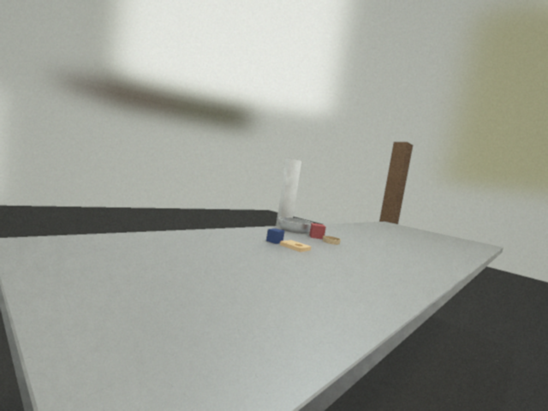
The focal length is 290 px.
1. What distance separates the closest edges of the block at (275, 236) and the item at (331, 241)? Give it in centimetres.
17.1 centimetres
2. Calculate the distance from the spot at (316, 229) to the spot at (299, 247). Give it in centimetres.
23.1 centimetres
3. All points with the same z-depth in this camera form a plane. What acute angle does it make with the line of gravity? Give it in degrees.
6 deg
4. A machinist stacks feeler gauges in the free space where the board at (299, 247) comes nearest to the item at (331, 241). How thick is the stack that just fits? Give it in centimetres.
14.7 centimetres
